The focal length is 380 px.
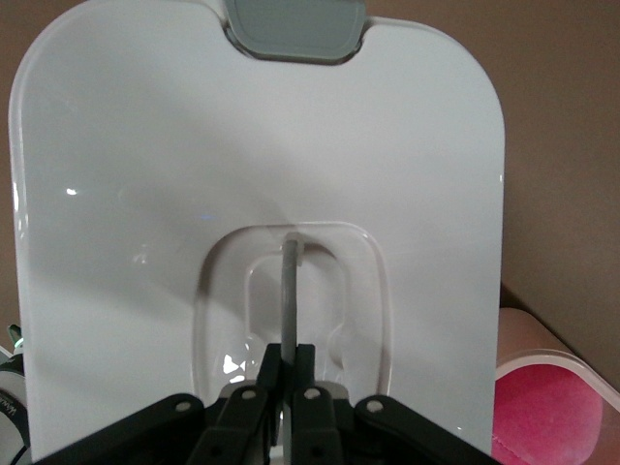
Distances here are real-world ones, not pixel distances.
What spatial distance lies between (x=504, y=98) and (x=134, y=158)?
16.42 inches

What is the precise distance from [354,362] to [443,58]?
162 mm

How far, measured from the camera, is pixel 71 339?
164 millimetres

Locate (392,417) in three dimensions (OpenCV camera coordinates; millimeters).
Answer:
(22, 50, 104)

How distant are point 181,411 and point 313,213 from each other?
0.356 ft

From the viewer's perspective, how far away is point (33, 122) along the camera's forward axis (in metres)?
0.152

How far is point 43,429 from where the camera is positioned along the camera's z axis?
0.165 m

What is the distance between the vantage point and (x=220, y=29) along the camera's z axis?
168 mm

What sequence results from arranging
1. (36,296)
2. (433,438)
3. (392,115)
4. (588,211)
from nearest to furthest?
(433,438)
(36,296)
(392,115)
(588,211)

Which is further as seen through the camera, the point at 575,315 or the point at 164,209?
the point at 575,315

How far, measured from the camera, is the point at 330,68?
0.177 meters

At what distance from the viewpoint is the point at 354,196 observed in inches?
7.45

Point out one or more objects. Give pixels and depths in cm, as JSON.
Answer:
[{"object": "box", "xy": [542, 359], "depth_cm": 36.5}, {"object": "lid", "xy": [194, 145], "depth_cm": 17.1}]

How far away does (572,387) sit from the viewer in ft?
1.216

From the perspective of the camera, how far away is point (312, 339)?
0.195m

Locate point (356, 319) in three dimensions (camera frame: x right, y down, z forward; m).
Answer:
(0.023, 0.043, 0.198)

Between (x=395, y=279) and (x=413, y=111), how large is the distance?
86 millimetres

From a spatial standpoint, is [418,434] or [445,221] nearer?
[418,434]
